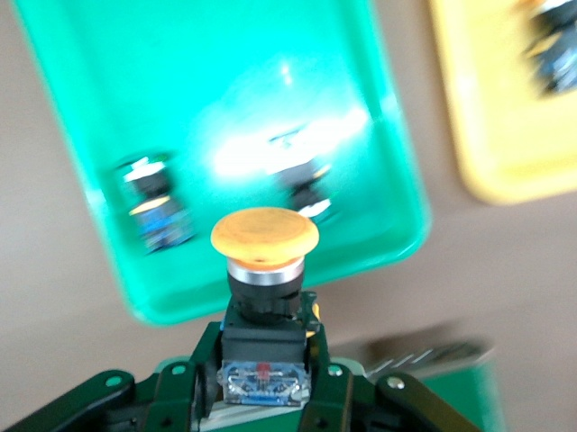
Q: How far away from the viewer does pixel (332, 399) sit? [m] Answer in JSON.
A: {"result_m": 0.101}
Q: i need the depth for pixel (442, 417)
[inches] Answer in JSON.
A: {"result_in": 3.7}
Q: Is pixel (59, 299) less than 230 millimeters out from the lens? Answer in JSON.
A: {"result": false}
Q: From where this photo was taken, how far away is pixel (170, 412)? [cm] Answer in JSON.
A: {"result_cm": 9.0}
